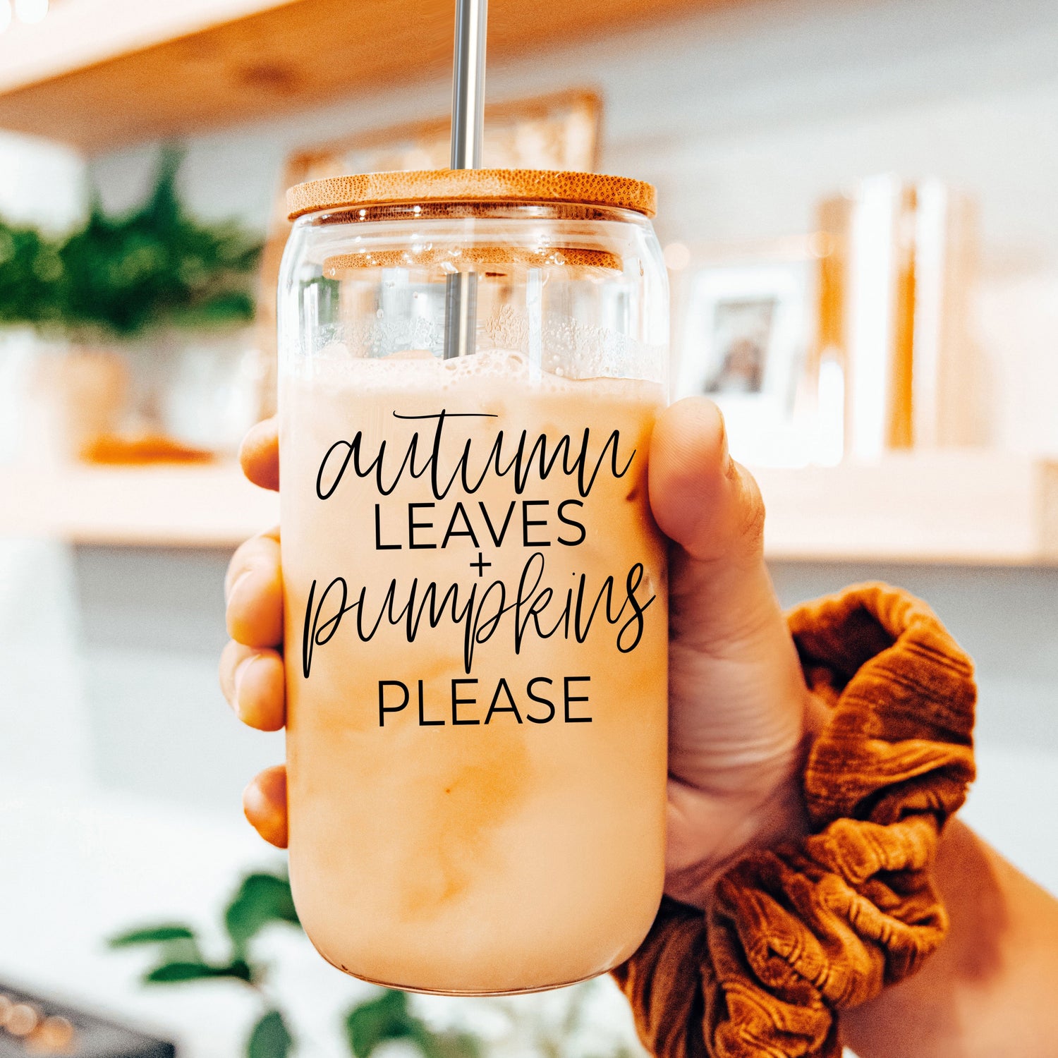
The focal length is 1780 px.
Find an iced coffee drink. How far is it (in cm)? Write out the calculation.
Location: (471, 618)
Edges: (471, 173), (477, 992)
Size in the image = sqrt((477 - 471)^2 + (992 - 173)^2) = 819 px
Real size: about 14.8 cm
Depth = focal length * real size / size in the image = 1780 * 14.8 / 819 = 32.2 cm
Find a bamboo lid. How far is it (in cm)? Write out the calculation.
Location: (471, 188)
Edges: (287, 192), (652, 188)
Size in the image = sqrt((652 - 287)^2 + (192 - 188)^2) = 365 px
Real size: about 6.5 cm
Depth = focal length * real size / size in the image = 1780 * 6.5 / 365 = 31.7 cm
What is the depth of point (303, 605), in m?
0.329
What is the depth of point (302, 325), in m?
0.337
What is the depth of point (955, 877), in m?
0.444
